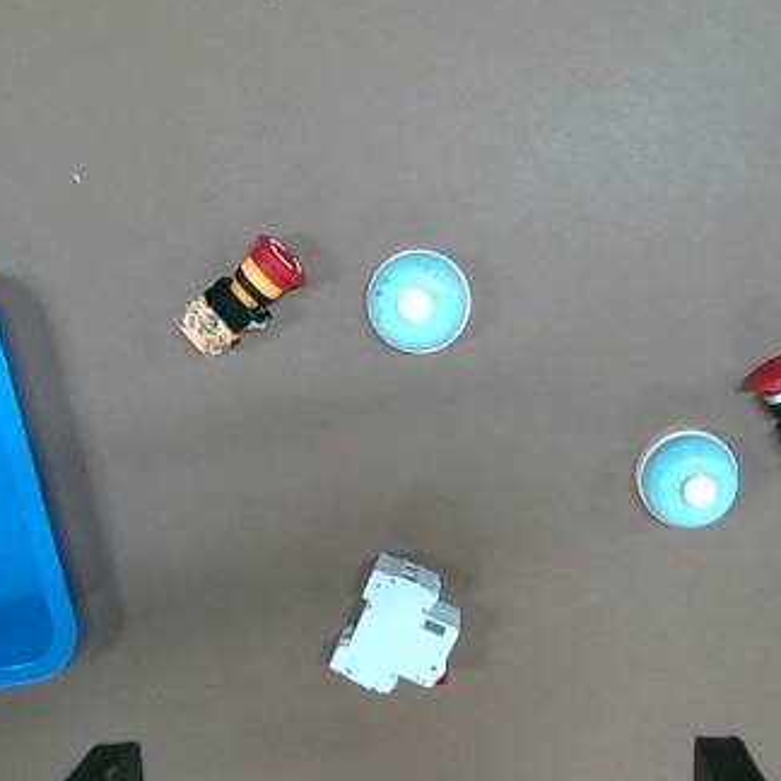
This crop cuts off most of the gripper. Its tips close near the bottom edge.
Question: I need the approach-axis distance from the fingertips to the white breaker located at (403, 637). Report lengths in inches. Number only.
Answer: 16.4

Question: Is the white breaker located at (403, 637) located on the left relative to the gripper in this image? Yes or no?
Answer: yes

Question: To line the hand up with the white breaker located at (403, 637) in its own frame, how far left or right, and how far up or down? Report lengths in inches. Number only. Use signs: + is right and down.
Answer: [-1.3, 5.0]

